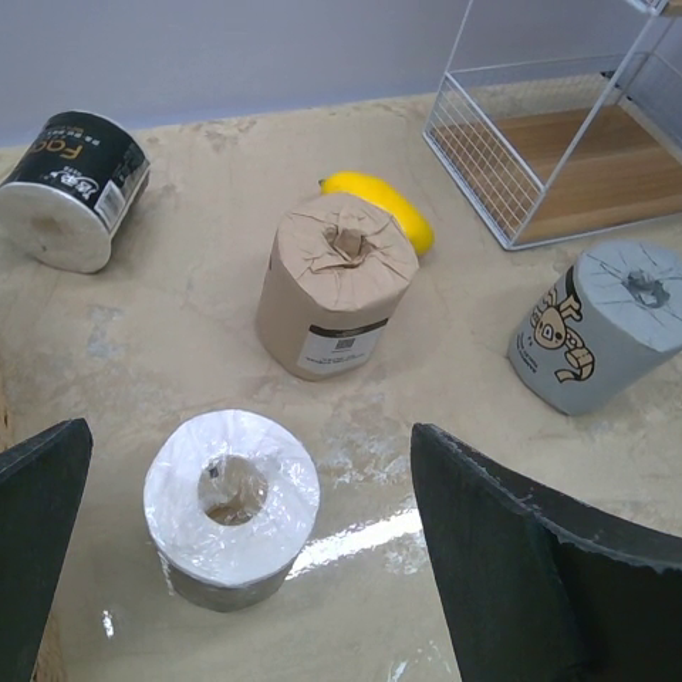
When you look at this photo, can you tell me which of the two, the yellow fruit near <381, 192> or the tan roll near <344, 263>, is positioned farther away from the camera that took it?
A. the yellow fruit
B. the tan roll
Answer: A
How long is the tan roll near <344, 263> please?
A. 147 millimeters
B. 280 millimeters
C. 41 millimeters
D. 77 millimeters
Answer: A
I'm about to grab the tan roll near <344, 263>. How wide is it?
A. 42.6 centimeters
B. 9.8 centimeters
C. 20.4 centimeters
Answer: B
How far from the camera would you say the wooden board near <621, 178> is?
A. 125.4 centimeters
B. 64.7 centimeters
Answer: B
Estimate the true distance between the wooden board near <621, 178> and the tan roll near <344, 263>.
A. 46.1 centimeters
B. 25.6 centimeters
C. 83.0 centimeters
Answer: A
